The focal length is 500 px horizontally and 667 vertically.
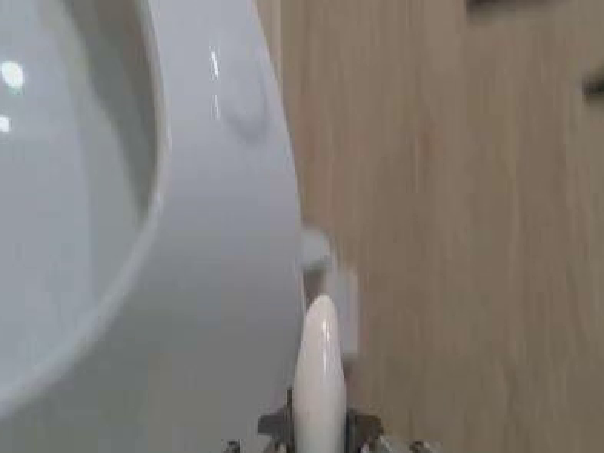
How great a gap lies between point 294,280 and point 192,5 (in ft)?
0.429

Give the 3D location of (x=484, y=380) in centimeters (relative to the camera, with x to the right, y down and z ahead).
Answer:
(19.2, 12.2, 52.0)

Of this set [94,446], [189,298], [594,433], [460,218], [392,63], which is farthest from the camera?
[392,63]

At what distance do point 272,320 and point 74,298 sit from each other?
12.0 cm

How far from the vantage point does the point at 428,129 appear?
0.606 meters

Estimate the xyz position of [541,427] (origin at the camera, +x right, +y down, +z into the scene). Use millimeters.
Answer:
(230, 145, 470)

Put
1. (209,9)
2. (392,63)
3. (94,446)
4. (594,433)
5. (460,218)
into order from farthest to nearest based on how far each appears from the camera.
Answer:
(392,63) → (460,218) → (594,433) → (209,9) → (94,446)

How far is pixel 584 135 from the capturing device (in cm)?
46.6

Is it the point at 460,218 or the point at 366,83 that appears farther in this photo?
the point at 366,83

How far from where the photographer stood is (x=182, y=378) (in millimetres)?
226

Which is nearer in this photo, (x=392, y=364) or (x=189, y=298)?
(x=189, y=298)

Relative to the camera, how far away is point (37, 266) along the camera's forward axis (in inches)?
11.15

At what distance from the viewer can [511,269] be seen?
510 mm

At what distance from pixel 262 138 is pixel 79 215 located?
119 millimetres

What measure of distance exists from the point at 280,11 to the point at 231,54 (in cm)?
57.1

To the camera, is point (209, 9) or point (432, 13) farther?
point (432, 13)

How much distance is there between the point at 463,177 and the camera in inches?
22.15

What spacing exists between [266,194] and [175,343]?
8.2 cm

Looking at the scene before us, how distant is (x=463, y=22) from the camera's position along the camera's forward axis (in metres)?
0.583

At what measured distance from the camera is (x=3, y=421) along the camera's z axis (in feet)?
0.587

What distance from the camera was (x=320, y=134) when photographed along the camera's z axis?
2.482 feet

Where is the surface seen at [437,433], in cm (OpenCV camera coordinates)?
(15.3, 17.7, 55.7)

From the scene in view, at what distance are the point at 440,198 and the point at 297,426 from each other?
444 mm
